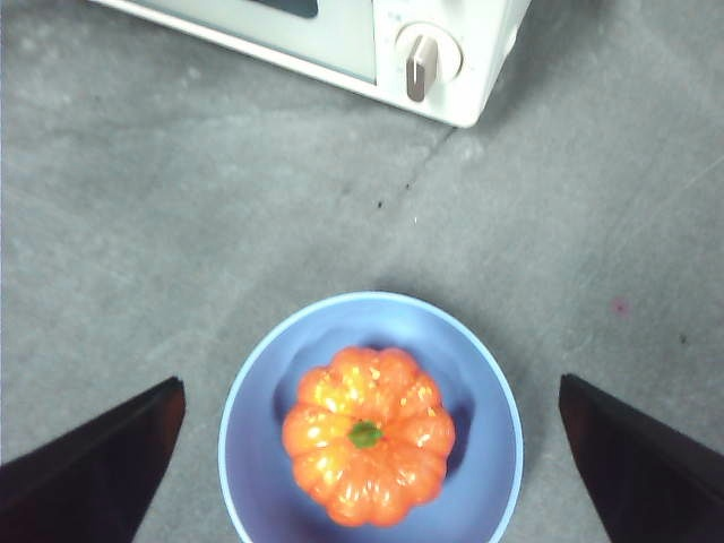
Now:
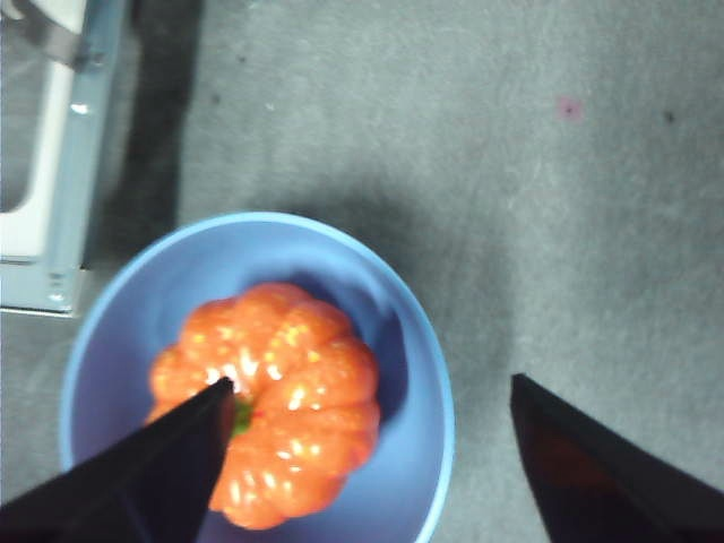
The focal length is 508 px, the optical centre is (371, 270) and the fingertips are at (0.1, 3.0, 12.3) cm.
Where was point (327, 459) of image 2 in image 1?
[420, 488]
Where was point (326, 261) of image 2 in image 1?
[432, 346]
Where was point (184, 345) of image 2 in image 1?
[342, 371]
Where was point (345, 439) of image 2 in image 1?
[434, 478]
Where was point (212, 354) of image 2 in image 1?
[363, 385]
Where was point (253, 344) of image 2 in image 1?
[394, 389]
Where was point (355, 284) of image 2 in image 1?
[448, 371]
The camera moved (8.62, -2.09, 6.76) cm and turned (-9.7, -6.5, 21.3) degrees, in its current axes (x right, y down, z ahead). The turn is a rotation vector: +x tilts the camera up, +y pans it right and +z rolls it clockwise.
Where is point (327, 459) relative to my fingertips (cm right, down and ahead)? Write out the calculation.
Match in image 1: (420, 488)
Lens distortion: small
Without the rotation = (420, 488) rotated by (9.7, 6.5, -21.3) degrees = (533, 356)
Shift in x = 533 - 327 = 206 px
Pixels from centre = 533 - 371 = 162 px
Depth = (focal length * move right - pixels from centre * move ahead) / shift = (508 * 8.62 - 162 * 6.76) / 206 = (4378.96 - 1095.12) / 206 = 3283.84 / 206 = 15.9 cm
Right of the camera = (x - centre x) * depth / focal length = (327 - 371) * 15.9 / 508 = -1.4 cm
Down from the camera = (y - centre y) * depth / focal length = (459 - 270) * 15.9 / 508 = 5.9 cm
From the fingertips = (right, down, depth) - fingertips = (-1.4, 5.9, 15.9) - (0.1, 3.0, 12.3) = (-1.5, 2.9, 3.6) cm
If I closed now, would that point be between the fingertips? no
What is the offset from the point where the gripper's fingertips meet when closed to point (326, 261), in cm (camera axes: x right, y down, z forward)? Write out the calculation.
Match in image 1: (432, 346)
Lens distortion: small
Without the rotation = (432, 346) rotated by (9.7, 6.5, -21.3) degrees = (498, 224)
Shift in x = 498 - 326 = 172 px
Pixels from centre = 498 - 371 = 127 px
Depth = (focal length * move right - pixels from centre * move ahead) / shift = (508 * 8.62 - 127 * 6.76) / 172 = (4378.96 - 858.52) / 172 = 3520.44 / 172 = 20.5 cm
Right of the camera = (x - centre x) * depth / focal length = (326 - 371) * 20.5 / 508 = -1.8 cm
Down from the camera = (y - centre y) * depth / focal length = (261 - 270) * 20.5 / 508 = -0.4 cm
From the fingertips = (right, down, depth) - fingertips = (-1.8, -0.4, 20.5) - (0.1, 3.0, 12.3) = (-1.9, -3.4, 8.2) cm
If I closed now, would that point be between the fingertips? no
